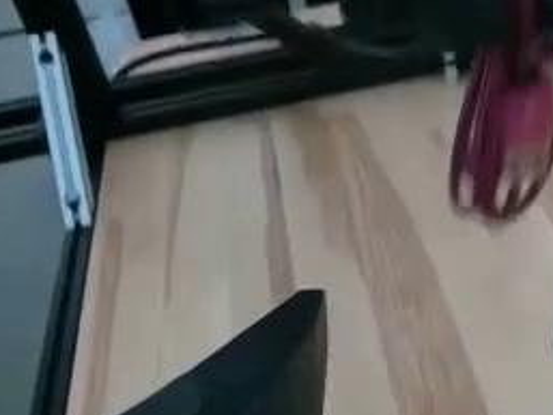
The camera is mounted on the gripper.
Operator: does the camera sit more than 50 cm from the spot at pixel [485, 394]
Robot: no
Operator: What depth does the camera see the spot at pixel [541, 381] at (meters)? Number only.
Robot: 0.373
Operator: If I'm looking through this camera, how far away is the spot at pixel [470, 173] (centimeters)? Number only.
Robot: 17.5
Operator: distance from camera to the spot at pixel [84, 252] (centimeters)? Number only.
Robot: 53.7
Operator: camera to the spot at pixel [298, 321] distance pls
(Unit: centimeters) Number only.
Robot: 9.2
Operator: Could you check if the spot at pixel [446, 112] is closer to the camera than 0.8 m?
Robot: yes
